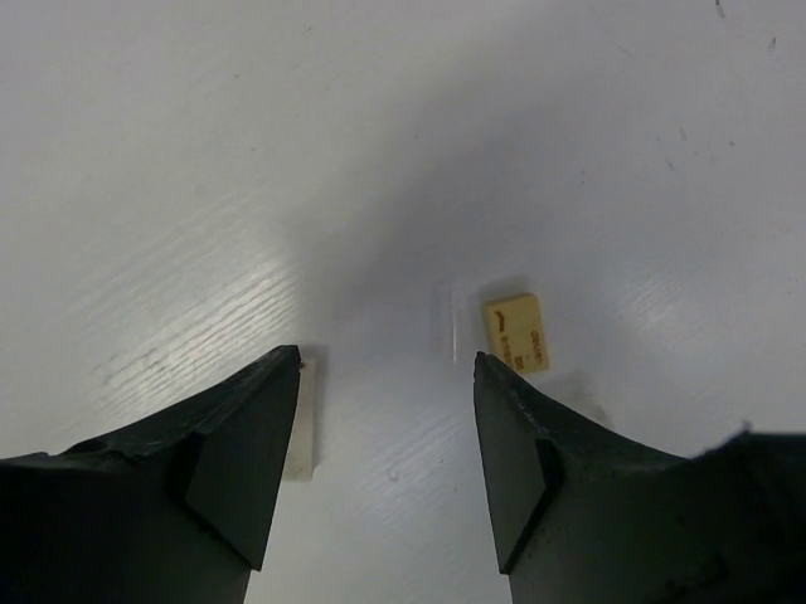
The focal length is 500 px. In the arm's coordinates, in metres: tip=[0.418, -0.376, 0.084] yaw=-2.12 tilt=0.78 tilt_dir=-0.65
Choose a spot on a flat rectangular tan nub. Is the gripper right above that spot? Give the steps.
Flat rectangular tan nub: at (518, 334)
Spot straight below the gripper: (375, 329)
Error right in the image ≈ 0.059 m
Error up in the image ≈ 0.000 m
Image right, in the arm's axes = (cos(yaw), sin(yaw)) = (cos(-2.12), sin(-2.12)) = (-0.522, -0.853)
Image up, in the arm's axes = (-sin(yaw), cos(yaw)) = (0.853, -0.522)
Move = error right * image right + error up * image up = 0.059 * (-0.522, -0.853) + 0.000 * (0.853, -0.522) = (-0.031, -0.050) m
Goal = tip + move = (0.418, -0.376) + (-0.031, -0.050) = (0.387, -0.426) m
Length of the move = sqrt((-0.031)^2 + (-0.050)^2) = 0.059 m
Lined up (within 0.02 m)? 0.059 >= 0.02, so no
